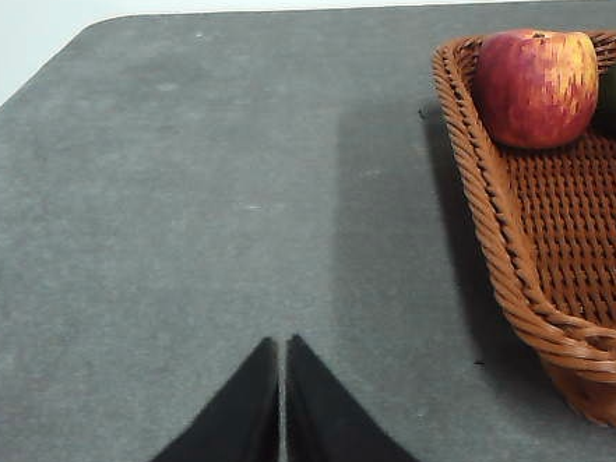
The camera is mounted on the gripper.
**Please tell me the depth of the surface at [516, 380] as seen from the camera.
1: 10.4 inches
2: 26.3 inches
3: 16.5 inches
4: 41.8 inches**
1

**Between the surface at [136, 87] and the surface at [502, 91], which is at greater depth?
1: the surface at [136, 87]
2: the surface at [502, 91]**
1

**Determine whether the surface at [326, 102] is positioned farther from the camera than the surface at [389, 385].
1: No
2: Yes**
2

